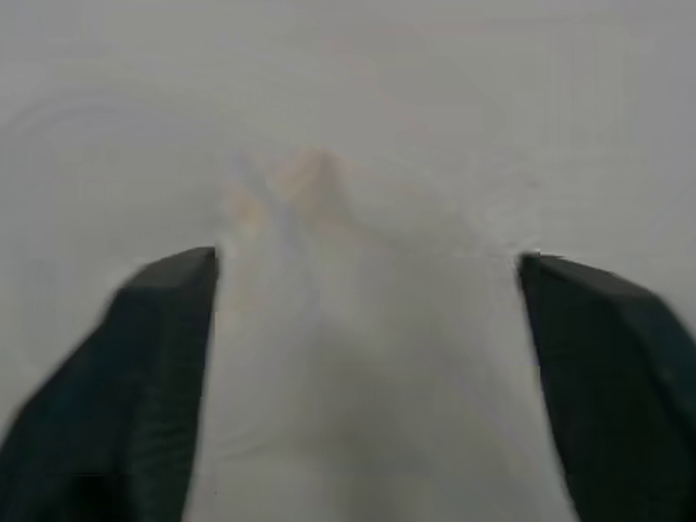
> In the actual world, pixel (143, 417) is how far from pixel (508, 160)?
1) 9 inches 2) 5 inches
2
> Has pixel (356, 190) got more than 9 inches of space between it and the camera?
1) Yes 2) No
2
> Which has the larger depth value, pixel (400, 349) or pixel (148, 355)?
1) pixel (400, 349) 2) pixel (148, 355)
1
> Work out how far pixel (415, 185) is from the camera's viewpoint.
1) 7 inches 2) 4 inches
1
